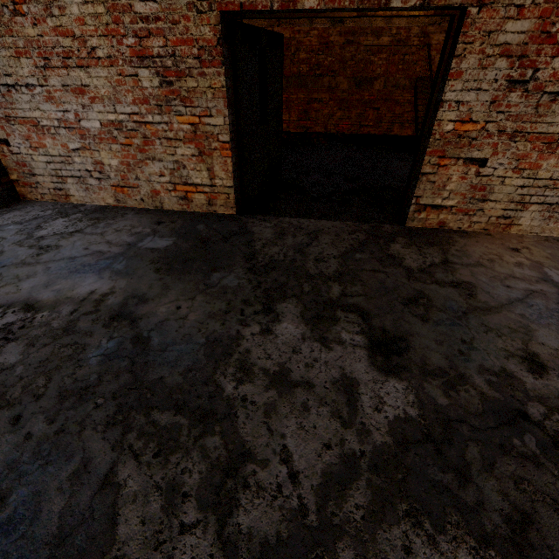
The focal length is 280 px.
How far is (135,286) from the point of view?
264cm

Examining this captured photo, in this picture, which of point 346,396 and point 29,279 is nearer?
point 346,396

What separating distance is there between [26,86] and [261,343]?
4529 millimetres

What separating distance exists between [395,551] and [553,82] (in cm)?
419

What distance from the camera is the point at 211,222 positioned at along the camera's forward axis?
389 cm

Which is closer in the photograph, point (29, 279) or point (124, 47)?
point (29, 279)

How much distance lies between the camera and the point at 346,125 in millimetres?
11055

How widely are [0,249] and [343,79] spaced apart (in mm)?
9887

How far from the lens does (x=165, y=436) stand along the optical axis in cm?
153

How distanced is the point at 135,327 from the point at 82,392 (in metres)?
0.58

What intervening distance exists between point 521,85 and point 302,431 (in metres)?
3.90

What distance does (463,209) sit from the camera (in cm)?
362

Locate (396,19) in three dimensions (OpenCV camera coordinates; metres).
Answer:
(3.82, -8.51, 9.16)

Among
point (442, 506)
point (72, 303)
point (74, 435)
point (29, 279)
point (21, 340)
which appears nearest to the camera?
point (442, 506)

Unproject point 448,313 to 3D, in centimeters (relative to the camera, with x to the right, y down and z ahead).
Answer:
(144, 29, 238)

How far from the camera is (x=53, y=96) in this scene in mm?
3594

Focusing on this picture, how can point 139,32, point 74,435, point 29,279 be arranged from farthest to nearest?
point 139,32, point 29,279, point 74,435

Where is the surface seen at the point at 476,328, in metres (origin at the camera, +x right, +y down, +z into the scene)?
(1.57, 0.39, 2.23)

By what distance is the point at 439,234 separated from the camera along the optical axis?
144 inches

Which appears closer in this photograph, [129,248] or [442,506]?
[442,506]

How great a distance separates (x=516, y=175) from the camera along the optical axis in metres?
3.32

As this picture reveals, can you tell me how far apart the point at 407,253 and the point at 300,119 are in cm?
1005

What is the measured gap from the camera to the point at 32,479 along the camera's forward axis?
1.36m
